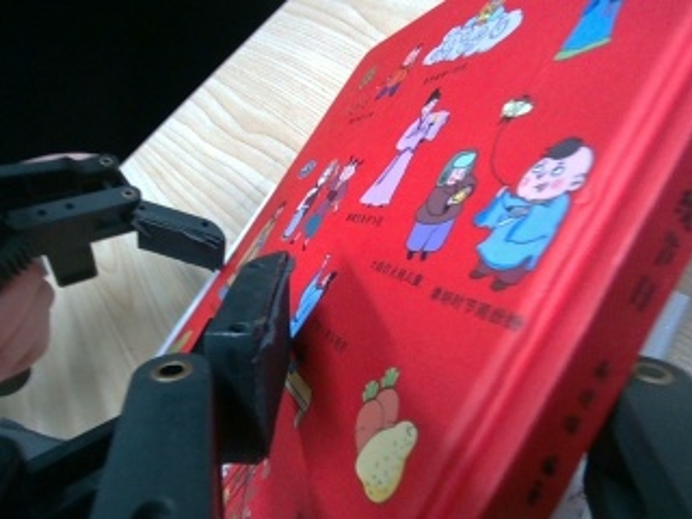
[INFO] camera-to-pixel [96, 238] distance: 20.3 cm.
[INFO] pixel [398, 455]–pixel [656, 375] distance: 4.0 cm.
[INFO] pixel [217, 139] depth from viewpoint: 31.5 cm.
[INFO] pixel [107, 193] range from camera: 20.4 cm.
